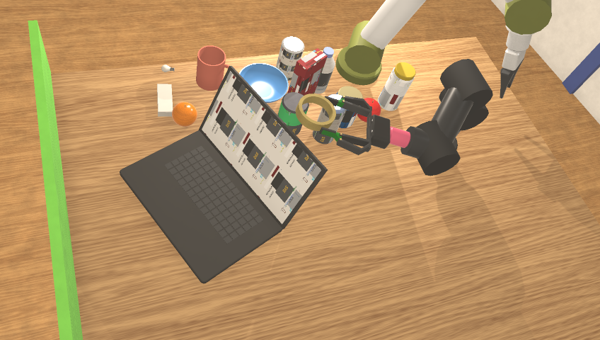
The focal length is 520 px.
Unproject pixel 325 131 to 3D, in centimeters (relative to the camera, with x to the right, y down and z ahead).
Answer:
(5.9, -8.8, 117.8)

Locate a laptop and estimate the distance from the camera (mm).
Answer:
[226, 180], 1310 mm

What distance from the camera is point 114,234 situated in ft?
3.894

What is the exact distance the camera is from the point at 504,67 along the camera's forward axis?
146.2 centimetres

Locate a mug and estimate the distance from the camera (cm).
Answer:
(208, 72), 141.1 cm

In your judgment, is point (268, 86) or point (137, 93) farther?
point (268, 86)

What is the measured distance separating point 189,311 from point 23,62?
1.987m

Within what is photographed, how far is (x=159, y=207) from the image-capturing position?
1232mm

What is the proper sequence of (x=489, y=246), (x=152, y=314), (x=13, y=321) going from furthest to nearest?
1. (x=13, y=321)
2. (x=489, y=246)
3. (x=152, y=314)

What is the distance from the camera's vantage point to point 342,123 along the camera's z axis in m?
1.477

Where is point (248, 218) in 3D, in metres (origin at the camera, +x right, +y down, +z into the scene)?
(-0.126, 0.119, 1.266)

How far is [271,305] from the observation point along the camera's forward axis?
1.175 meters

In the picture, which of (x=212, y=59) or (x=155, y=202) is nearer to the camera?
(x=155, y=202)

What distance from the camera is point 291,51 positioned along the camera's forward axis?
57.32 inches

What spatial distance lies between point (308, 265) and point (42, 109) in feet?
2.275

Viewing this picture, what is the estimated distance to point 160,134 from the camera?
1.358 metres

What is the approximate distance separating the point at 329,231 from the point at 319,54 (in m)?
0.474

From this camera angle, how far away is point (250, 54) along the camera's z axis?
9.519 feet

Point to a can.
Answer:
(289, 55)

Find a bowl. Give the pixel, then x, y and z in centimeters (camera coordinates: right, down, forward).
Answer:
[266, 81], at (-10.0, -26.3, 153.3)

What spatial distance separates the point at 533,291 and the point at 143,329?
970mm
